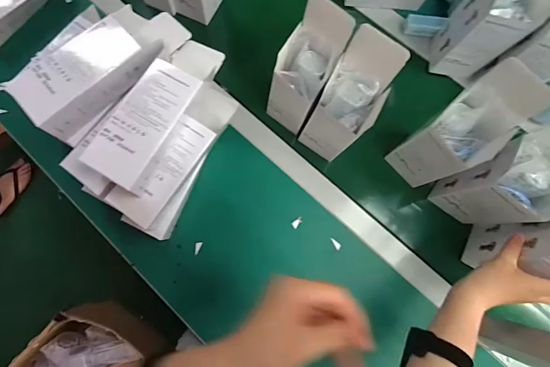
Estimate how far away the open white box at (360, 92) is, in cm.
50.3
